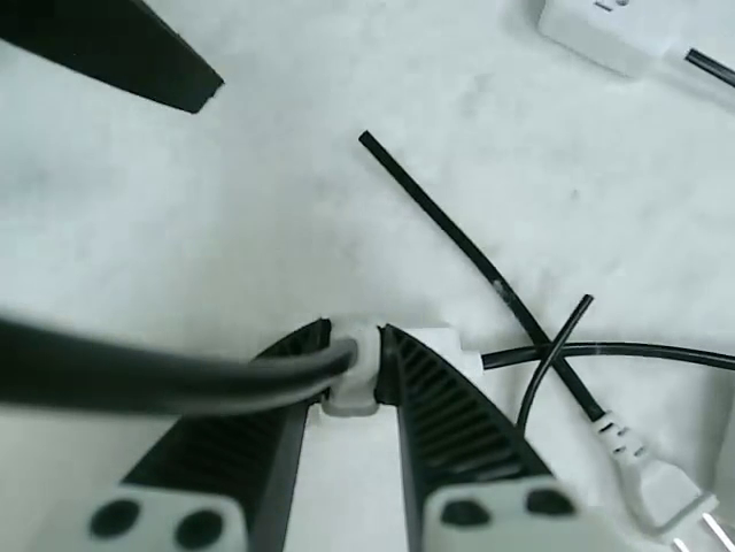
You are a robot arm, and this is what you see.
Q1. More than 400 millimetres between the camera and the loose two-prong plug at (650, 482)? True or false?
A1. False

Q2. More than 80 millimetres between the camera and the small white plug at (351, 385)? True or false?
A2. True

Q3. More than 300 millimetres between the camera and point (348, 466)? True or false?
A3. False

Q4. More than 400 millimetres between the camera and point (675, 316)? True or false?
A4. False

